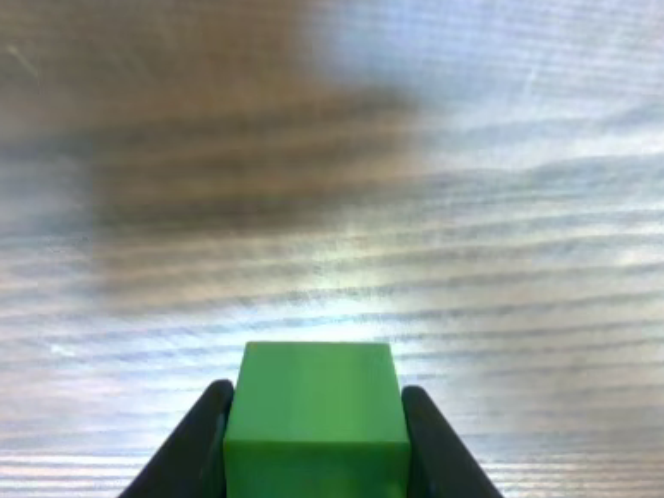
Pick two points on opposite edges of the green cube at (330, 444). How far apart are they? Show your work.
Physical size ~ 2.4 cm
Edges: (225, 444), (409, 444)
Apparent size = 409 - 225 = 184 px
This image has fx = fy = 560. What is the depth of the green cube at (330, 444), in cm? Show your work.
Depth = focal length * physical size / apparent size = 560 * 2.4 / 184 = 7.3 cm
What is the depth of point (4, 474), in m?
0.179
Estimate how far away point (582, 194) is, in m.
0.163
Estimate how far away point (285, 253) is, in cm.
16.2
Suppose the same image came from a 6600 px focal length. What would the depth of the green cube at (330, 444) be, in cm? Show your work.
Depth = focal length * physical size / apparent size = 6600 * 2.4 / 184 = 86.1 cm
